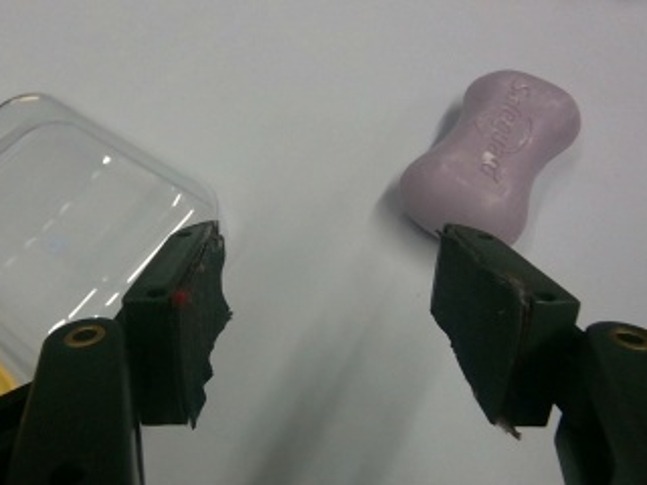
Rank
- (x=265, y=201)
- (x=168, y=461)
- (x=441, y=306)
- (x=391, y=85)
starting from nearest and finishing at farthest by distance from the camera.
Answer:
1. (x=441, y=306)
2. (x=168, y=461)
3. (x=265, y=201)
4. (x=391, y=85)

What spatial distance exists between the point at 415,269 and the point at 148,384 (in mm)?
134

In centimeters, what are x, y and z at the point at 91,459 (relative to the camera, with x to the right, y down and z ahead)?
(-2.6, 2.4, 4.6)

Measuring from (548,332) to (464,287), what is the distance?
20 millimetres

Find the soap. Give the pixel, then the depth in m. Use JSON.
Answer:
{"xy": [494, 152], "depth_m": 0.176}

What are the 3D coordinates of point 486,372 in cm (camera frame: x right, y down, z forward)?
(3.0, 2.4, 8.3)

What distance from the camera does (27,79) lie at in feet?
0.78

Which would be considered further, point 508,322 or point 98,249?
point 98,249

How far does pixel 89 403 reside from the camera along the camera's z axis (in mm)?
54

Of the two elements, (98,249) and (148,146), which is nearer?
(98,249)

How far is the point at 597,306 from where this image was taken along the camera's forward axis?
18.1 cm

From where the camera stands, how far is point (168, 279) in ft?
0.25

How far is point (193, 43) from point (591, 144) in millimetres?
219

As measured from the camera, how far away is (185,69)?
0.794 ft

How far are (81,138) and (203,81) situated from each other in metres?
0.07

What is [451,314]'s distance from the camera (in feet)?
0.32

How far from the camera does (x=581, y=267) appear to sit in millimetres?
189

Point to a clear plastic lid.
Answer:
(51,229)

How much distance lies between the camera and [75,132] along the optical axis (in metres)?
0.22
